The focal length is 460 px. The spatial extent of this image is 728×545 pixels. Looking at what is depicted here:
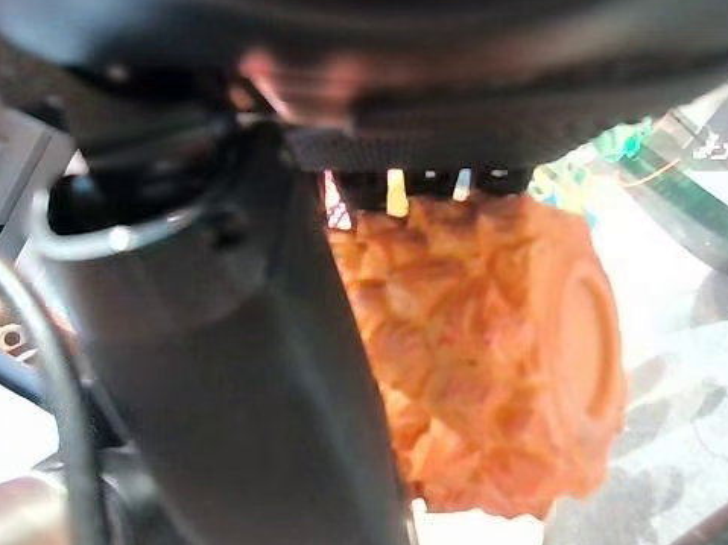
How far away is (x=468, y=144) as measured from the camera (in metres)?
0.06

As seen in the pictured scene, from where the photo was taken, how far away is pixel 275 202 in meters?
0.05

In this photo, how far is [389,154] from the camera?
68mm

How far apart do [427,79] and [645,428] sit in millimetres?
303

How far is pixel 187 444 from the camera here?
0.06m

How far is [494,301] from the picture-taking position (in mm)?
87

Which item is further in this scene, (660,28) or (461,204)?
(461,204)

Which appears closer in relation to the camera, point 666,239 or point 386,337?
point 386,337

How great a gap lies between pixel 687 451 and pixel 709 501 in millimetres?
32

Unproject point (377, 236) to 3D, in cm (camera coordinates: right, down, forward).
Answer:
(0.3, -0.8, 10.1)

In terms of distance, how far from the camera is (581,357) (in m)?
0.09

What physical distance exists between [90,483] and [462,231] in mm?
94

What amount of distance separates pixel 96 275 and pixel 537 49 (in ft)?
0.16

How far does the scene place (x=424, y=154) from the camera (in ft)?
0.22

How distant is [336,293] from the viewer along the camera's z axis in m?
0.06

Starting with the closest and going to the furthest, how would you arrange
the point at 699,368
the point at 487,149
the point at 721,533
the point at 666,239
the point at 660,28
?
the point at 660,28
the point at 487,149
the point at 721,533
the point at 699,368
the point at 666,239

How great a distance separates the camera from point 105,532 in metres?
0.10

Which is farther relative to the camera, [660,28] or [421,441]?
[421,441]

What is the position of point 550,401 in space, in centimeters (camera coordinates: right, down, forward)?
(3.5, 2.4, 8.4)

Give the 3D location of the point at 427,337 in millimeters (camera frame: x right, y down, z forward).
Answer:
(12, 13, 87)

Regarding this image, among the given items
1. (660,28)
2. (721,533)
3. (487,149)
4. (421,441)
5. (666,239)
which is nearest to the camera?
(660,28)

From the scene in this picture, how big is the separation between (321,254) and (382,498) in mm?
39

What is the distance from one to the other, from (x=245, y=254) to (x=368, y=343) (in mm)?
46
